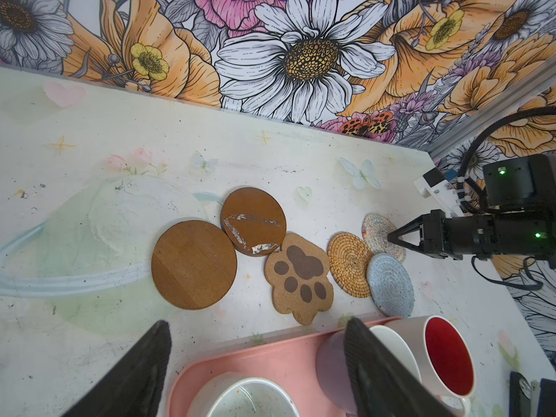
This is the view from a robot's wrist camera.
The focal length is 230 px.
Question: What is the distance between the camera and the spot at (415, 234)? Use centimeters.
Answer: 51.3

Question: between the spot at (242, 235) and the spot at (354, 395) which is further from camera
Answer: spot at (242, 235)

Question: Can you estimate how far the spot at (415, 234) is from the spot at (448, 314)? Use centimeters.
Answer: 14.9

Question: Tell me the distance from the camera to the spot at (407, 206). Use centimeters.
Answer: 59.1

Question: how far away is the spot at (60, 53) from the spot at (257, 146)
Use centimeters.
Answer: 34.5

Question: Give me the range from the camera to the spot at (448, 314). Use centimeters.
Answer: 48.5

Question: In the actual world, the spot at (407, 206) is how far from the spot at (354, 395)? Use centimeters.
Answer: 57.4

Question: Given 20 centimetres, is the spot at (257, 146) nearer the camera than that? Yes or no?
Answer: No.

